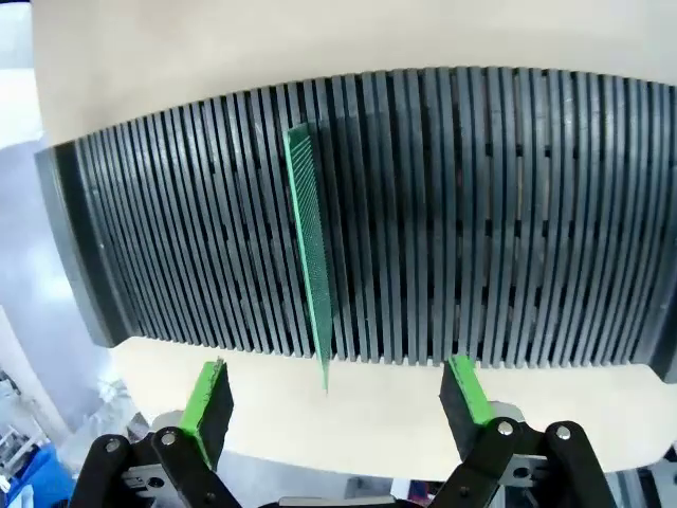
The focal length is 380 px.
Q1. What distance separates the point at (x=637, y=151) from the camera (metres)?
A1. About 0.155 m.

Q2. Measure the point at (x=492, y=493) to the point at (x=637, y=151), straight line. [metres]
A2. Approximately 0.188 m.

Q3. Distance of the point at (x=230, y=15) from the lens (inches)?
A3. Estimated at 7.9 in.

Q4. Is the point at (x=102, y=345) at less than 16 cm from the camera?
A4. no

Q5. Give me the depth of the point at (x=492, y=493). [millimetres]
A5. It's roughly 70 mm from the lens.

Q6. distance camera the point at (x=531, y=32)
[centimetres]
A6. Maybe 16.6 cm.

